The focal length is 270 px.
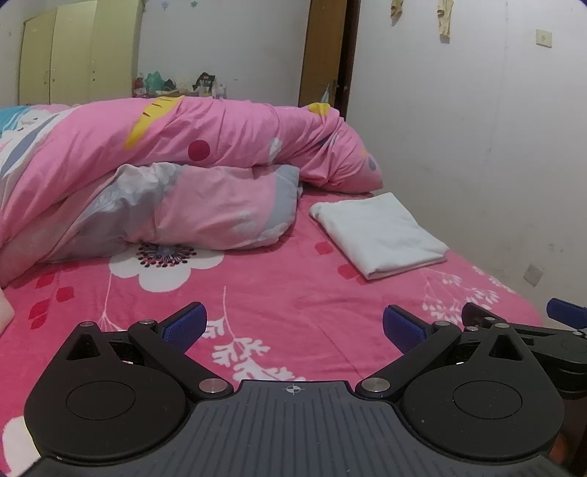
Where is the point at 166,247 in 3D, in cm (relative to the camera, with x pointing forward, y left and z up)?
(51.9, 26.1, -1.7)

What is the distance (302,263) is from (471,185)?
1.129 meters

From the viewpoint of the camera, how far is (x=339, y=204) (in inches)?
27.11

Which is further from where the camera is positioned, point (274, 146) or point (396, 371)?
point (274, 146)

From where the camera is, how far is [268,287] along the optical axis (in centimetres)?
44.9

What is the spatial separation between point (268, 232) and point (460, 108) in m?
1.267

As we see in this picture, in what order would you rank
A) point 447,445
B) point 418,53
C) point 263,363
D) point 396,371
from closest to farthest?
point 447,445 → point 396,371 → point 263,363 → point 418,53

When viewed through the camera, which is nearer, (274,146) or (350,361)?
(350,361)

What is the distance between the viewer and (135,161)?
17.42 inches

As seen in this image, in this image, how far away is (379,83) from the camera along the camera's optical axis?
1602 millimetres

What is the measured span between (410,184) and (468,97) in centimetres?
65.2

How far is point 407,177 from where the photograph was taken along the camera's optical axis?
1554 millimetres

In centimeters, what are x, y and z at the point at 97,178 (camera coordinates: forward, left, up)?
(40.1, 36.3, 11.2)

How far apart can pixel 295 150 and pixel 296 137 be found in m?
0.039

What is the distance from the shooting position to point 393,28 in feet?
4.373

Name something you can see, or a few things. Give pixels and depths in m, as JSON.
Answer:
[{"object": "rumpled pink duvet", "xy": [177, 176], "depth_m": 0.461}, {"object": "bed", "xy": [278, 293], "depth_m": 0.439}]

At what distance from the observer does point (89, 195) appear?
0.397 meters

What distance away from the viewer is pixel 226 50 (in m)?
2.038
